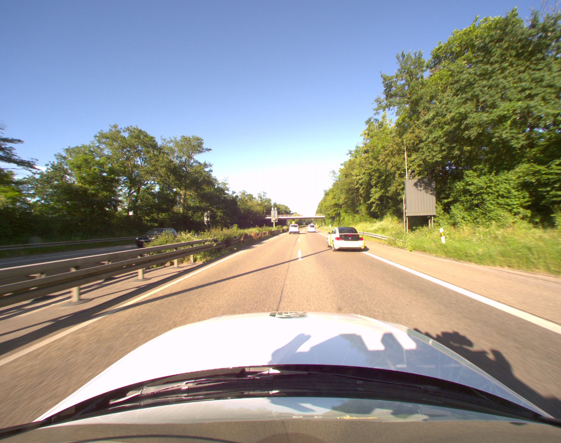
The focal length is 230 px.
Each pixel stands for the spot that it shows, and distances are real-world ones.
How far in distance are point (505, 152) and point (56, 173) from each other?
36484mm

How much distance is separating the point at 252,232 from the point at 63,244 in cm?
1500

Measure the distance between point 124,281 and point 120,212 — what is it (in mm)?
30478

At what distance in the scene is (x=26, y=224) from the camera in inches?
750

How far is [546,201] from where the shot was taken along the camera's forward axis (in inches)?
401

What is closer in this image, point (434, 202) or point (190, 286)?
point (190, 286)

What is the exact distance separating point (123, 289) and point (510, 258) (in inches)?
465

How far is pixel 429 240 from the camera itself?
12695 mm

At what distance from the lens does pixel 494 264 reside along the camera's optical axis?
808 cm

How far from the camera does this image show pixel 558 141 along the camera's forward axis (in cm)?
937

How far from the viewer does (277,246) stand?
55.1 feet

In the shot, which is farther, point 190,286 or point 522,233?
point 522,233

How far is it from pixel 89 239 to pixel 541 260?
3119 centimetres

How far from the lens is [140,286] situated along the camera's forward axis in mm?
5984

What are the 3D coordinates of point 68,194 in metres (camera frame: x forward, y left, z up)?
(23.13, 20.76, 2.61)

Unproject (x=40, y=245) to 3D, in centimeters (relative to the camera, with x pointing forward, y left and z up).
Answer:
(1694, 1725, -168)

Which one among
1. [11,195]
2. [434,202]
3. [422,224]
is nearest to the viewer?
[434,202]

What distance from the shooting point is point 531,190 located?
10853 millimetres

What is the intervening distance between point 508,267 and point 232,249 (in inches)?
486

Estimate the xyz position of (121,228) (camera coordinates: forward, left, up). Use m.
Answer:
(29.10, 19.72, -0.92)

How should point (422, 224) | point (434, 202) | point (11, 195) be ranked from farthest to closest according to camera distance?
point (11, 195)
point (422, 224)
point (434, 202)

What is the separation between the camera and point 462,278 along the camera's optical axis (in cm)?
647

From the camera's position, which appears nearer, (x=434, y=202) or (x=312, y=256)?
(x=312, y=256)
